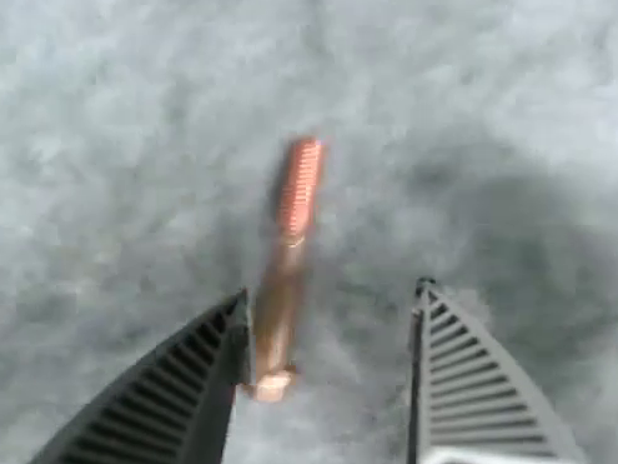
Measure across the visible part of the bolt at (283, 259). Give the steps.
True span ≈ 8.1 cm
Endpoints: (266, 402), (299, 139)
Span in pixels = sqrt((299 - 266)^2 + (402 - 139)^2) = 265 px
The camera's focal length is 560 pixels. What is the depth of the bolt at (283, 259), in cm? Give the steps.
Distance from the camera = focal length * true span / span in pixels = 560 * 8.1 / 265 = 17.1 cm
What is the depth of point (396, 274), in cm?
17.4
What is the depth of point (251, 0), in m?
0.168
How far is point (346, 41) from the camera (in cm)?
16.9
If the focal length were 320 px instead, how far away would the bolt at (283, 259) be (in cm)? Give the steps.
Distance from the camera = focal length * true span / span in pixels = 320 * 8.1 / 265 = 9.8 cm
